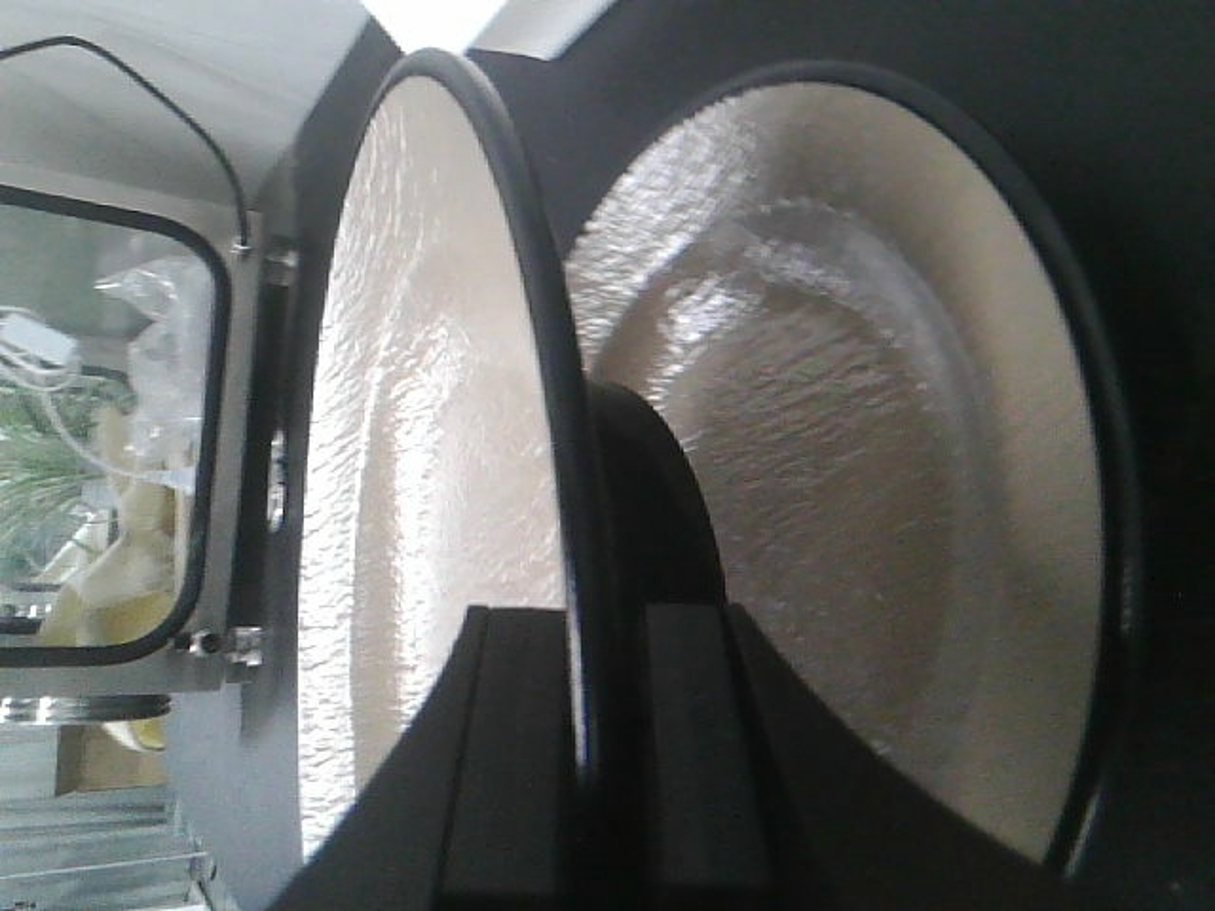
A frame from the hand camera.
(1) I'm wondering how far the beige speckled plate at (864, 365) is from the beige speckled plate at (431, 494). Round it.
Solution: Around 4 inches, point to point.
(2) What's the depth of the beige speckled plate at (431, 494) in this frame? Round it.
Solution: I'd estimate 9 inches.
